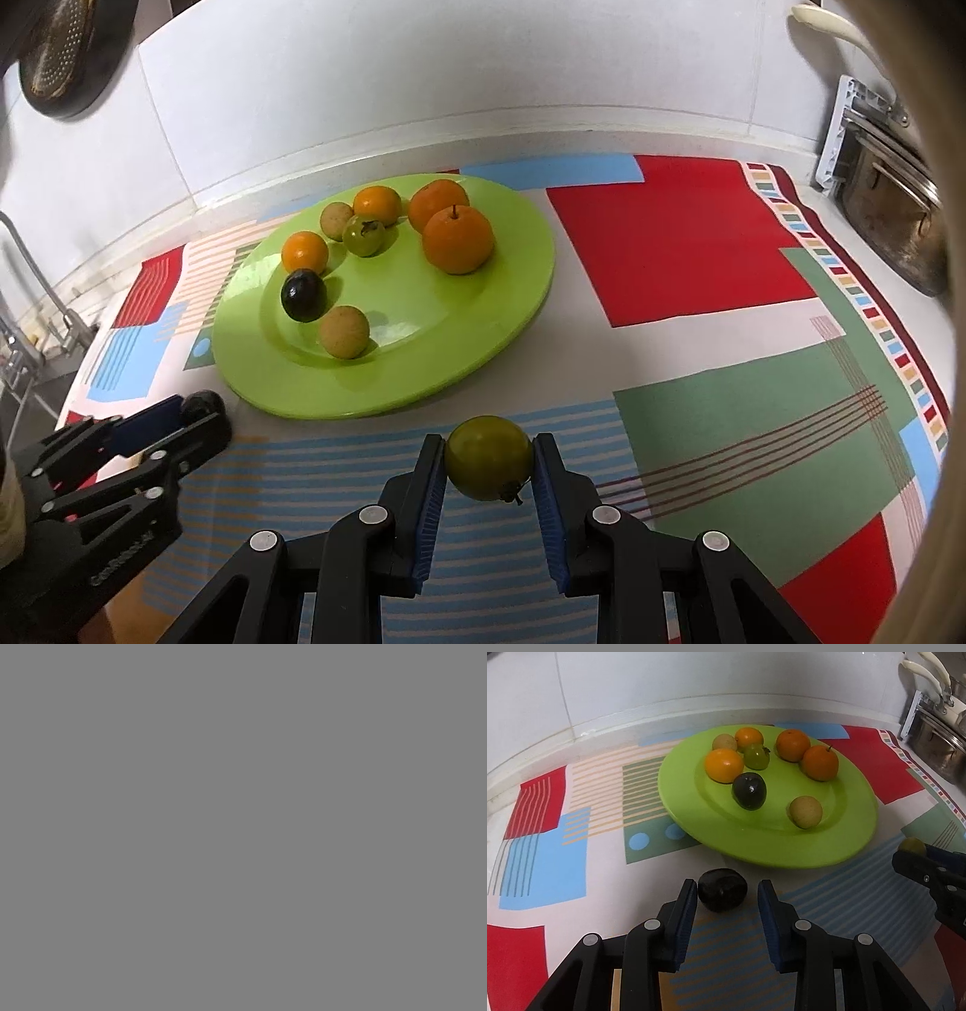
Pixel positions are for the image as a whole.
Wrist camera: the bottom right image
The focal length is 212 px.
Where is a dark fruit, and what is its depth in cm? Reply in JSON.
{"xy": [748, 790], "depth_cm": 16.1}
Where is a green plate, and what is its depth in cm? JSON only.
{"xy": [851, 839], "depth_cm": 14.5}
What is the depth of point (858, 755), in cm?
27.3
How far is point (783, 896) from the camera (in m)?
0.131
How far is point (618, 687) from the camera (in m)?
0.181
